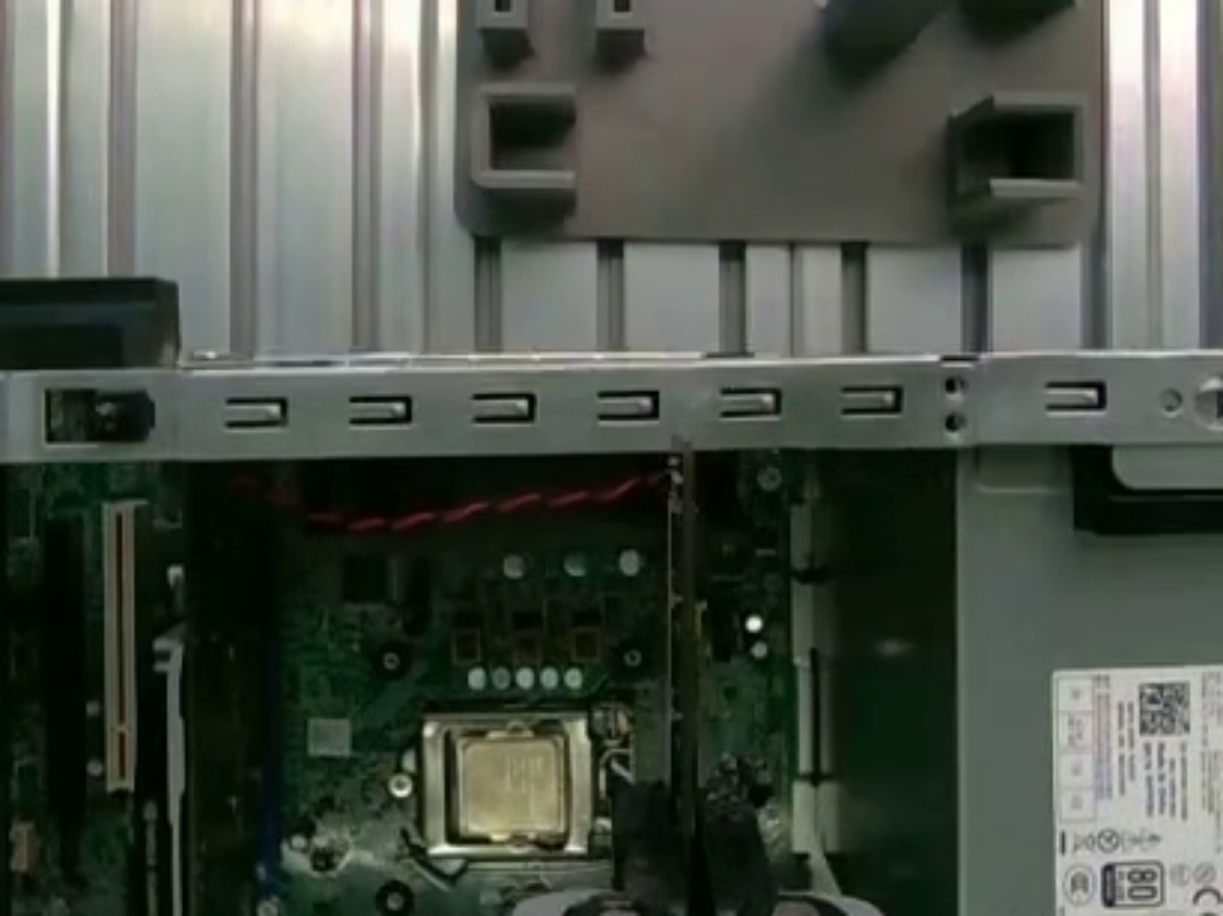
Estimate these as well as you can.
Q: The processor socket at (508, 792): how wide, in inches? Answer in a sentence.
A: The processor socket at (508, 792) has a width of 2.1 in.
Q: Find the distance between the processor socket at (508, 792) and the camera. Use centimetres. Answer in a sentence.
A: The processor socket at (508, 792) lies at roughly 36.2 cm from the camera.
